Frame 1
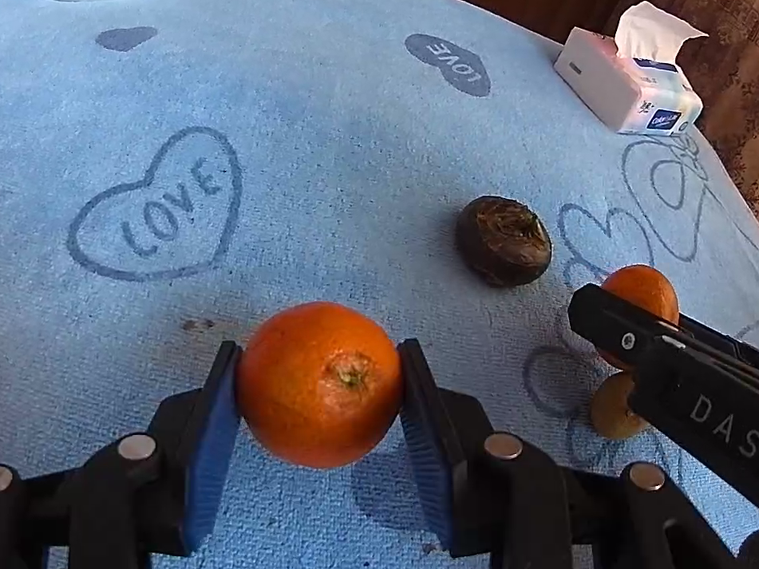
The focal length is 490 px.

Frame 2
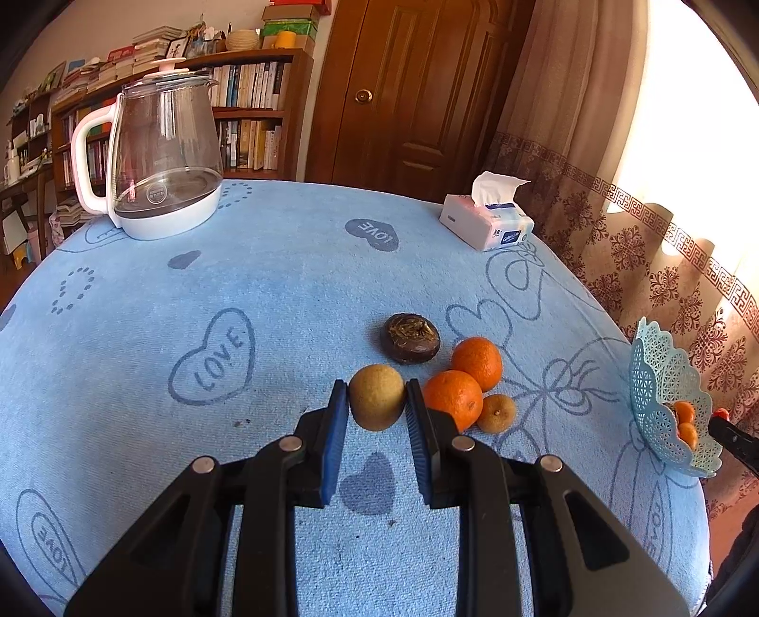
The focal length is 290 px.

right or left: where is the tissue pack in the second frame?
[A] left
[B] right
B
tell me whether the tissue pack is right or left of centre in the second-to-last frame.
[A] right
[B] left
A
